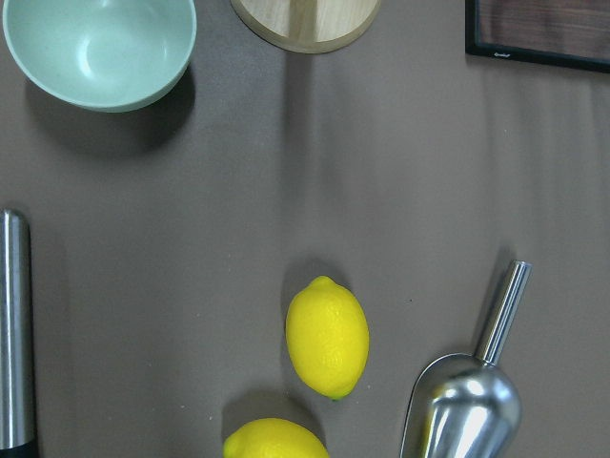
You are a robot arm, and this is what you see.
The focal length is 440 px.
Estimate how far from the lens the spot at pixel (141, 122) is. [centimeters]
Estimated at 37.4cm.
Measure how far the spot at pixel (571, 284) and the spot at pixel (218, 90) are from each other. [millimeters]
Roughly 377mm.
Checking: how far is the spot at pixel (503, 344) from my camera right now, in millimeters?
387mm.
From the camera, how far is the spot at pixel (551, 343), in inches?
Estimated at 16.3in.
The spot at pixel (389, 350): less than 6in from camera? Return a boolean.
False
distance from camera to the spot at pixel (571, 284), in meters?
Somewhere near 0.423m.
